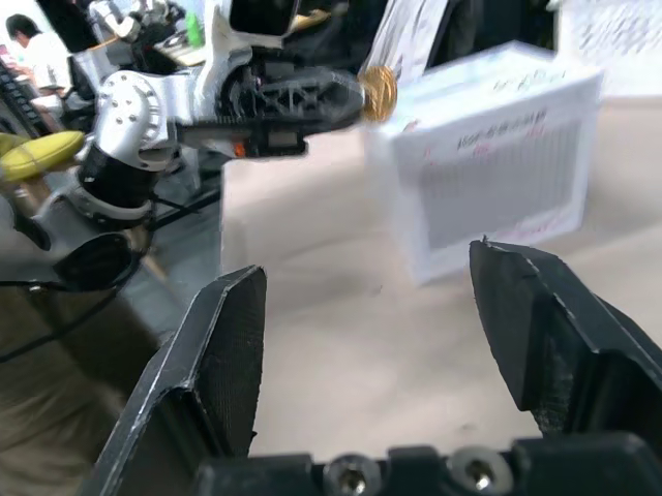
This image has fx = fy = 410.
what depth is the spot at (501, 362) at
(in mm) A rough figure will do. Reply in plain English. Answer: The spot at (501, 362) sits about 83 millimeters away.
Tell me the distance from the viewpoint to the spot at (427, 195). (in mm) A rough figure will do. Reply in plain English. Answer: Around 316 millimeters.
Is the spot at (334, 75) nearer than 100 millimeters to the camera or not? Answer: No
